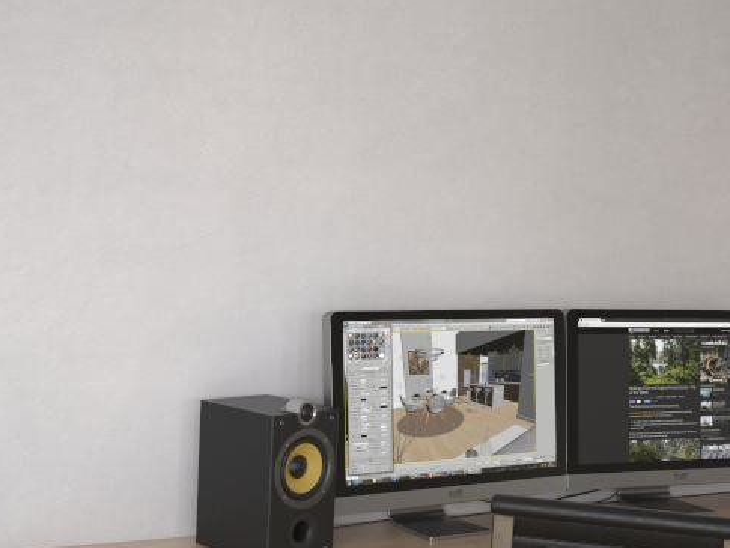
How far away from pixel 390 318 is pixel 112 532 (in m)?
0.80

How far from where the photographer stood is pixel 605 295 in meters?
3.62

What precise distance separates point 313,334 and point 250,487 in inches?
18.6

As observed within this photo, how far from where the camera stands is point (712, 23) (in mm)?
3742

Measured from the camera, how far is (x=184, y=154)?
2.97 metres

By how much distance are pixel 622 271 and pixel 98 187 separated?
1490 millimetres

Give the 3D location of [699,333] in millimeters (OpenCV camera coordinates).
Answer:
(883, 159, 3609)

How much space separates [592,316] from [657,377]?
254 millimetres

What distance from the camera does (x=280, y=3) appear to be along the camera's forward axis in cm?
307

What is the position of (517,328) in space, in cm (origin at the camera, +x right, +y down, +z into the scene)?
(37, 14, 333)

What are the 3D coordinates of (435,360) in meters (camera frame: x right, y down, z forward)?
(0.17, 0.21, 3.18)

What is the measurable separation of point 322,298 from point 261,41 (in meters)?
0.62

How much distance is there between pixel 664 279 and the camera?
12.2ft

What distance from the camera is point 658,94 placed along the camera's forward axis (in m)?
3.66

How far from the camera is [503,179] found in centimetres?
342

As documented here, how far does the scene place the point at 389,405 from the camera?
10.1 feet

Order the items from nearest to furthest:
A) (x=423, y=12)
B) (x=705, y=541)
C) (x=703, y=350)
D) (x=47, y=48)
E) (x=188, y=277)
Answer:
(x=705, y=541) < (x=47, y=48) < (x=188, y=277) < (x=423, y=12) < (x=703, y=350)

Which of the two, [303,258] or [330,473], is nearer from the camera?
[330,473]

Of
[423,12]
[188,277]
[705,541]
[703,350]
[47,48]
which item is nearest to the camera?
[705,541]

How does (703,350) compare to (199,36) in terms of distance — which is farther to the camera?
(703,350)

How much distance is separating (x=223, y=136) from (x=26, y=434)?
2.61 feet

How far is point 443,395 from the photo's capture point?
3.18 metres
